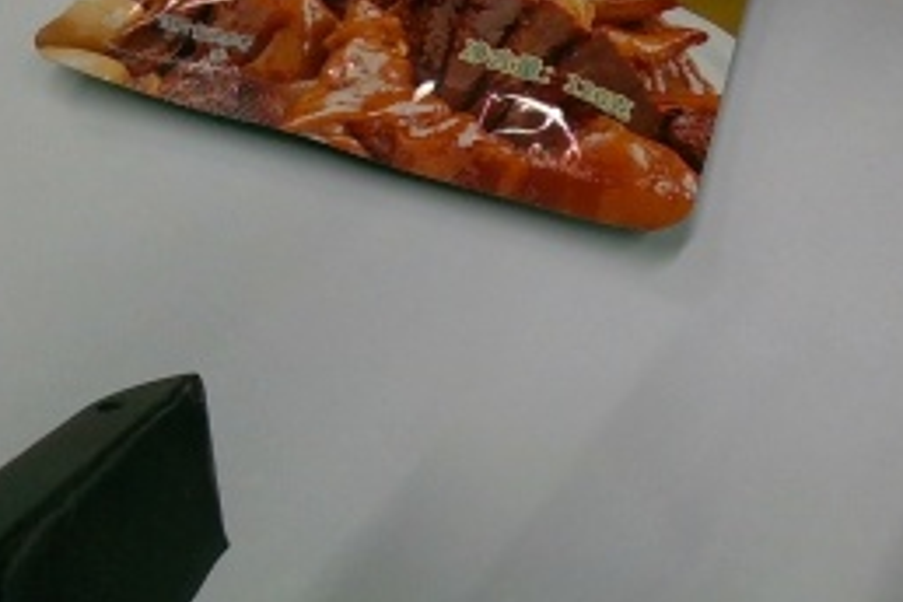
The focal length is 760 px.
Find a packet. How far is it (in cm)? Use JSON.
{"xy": [484, 57], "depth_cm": 17.8}
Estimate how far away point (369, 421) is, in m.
0.14
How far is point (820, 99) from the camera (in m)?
0.19
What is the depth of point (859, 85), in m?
0.19
